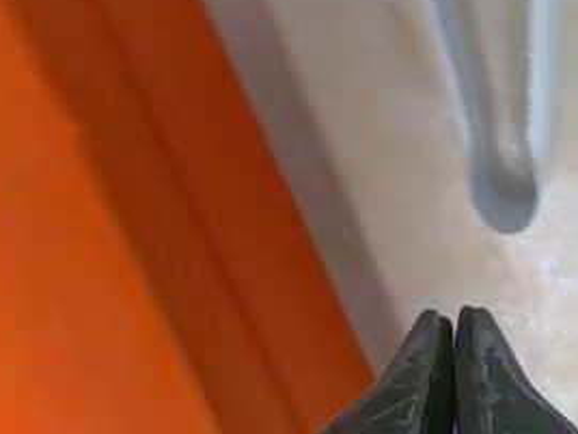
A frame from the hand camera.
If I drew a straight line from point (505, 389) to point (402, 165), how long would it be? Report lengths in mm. 152 mm.
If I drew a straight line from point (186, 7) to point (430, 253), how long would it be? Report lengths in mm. 90 mm.
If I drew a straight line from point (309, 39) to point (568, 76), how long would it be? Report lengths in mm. 69 mm.
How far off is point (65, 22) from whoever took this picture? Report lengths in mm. 198 mm.
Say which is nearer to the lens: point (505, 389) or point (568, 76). Point (505, 389).
